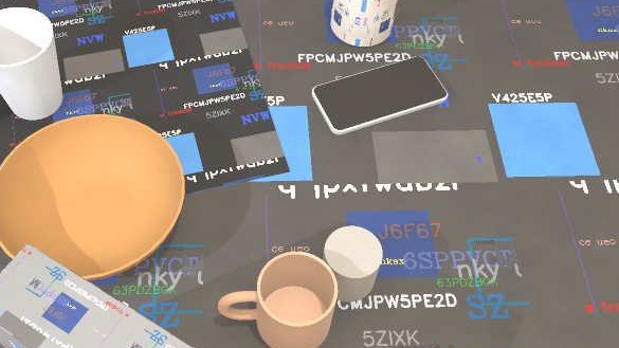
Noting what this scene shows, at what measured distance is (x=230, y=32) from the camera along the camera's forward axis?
3.006 feet

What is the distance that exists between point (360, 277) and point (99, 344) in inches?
10.84

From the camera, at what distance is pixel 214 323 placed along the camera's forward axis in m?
0.701

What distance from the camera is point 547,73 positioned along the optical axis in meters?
0.912

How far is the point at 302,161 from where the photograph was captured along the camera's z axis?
2.671 ft

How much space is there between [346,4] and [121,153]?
0.323 m

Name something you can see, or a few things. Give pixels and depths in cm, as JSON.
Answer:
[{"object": "cylinder", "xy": [353, 261], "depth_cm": 68.6}, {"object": "cup", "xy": [15, 44], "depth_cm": 80.2}, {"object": "phone", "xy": [378, 94], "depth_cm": 86.5}]

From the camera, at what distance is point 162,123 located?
830 millimetres

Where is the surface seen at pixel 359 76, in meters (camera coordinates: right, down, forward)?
(0.061, -0.120, 0.879)

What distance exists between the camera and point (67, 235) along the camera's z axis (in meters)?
0.737

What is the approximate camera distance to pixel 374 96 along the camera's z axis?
863 millimetres

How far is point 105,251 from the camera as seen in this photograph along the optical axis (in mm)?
729

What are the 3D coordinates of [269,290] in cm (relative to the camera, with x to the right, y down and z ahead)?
(-4.0, 11.5, 70.6)

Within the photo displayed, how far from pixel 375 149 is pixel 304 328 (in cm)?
27.0
